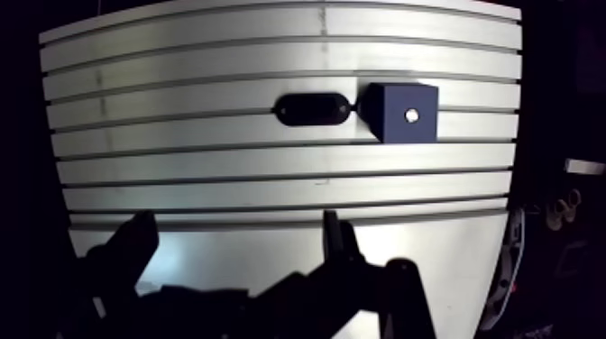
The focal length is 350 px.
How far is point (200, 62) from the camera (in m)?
0.454
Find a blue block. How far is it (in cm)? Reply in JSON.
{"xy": [394, 103], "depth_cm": 41.0}
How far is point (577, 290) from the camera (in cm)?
188.5
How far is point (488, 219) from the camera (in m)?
0.536
